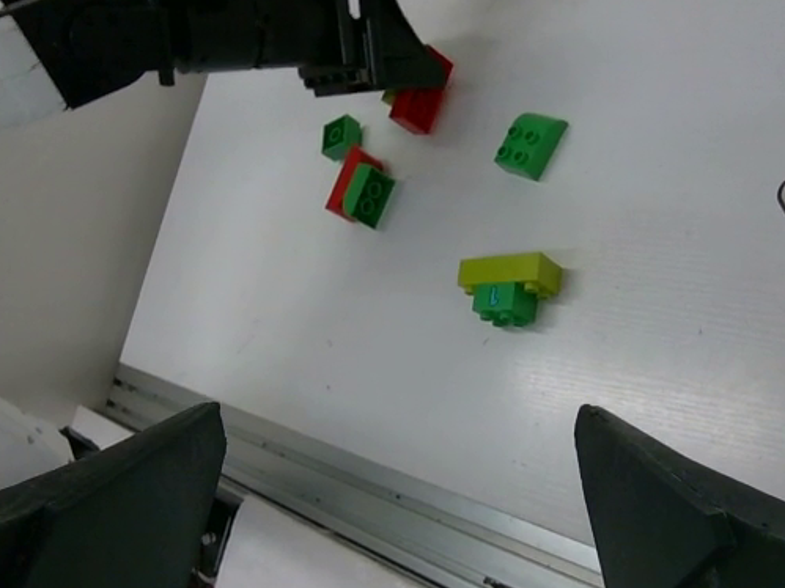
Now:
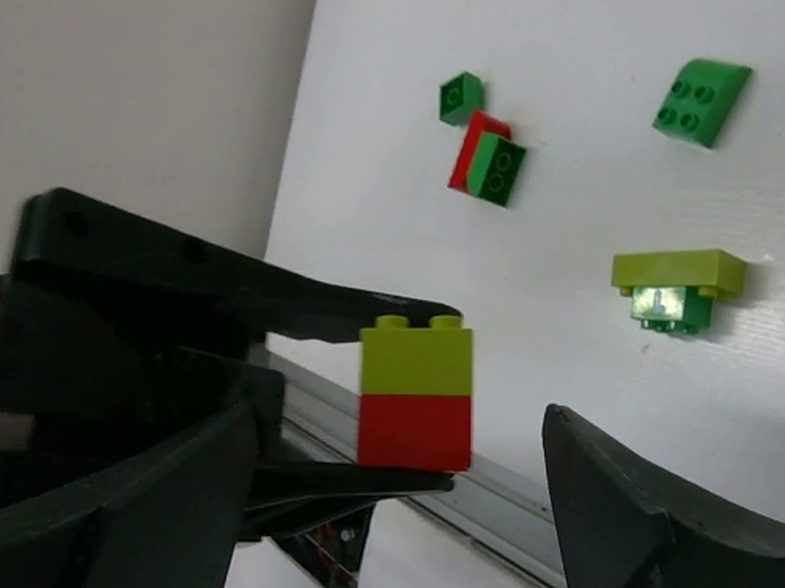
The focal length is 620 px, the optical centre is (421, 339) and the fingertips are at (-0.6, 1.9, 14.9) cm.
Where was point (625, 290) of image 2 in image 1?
[468, 288]
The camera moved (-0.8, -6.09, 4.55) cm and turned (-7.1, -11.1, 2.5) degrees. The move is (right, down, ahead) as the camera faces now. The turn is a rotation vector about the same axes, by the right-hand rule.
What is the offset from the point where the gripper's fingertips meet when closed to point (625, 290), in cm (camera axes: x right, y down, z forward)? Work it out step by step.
Match in image 1: (468, 288)
Lens distortion: small
With the camera's turn undone = (468, 288) rotated by (7.1, 11.1, -2.5) degrees = (590, 201)
Parallax in y = 201 − 290 = -89 px
Pixels from centre = 201 − 339 = -138 px
Depth = (focal length × move down − pixels from centre × move ahead) / parallax = (620 × (-6.09) − (-138) × 4.55) / (-89) = (-3775.8 − (-627.9)) / (-89) = -3147.9 / (-89) = 35.4 cm
Right of the camera = (x − centre x) × depth / focal length = (625 − 421) × 35.4 / 620 = 11.6 cm
Down from the camera = (y − centre y) × depth / focal length = (290 − 339) × 35.4 / 620 = -2.8 cm
From the fingertips = (right, down, depth) − fingertips = (11.6, -2.8, 35.4) − (-0.6, 1.9, 14.9) = (12.2, -4.7, 20.5) cm
Would the fingertips close on that exact spot? no
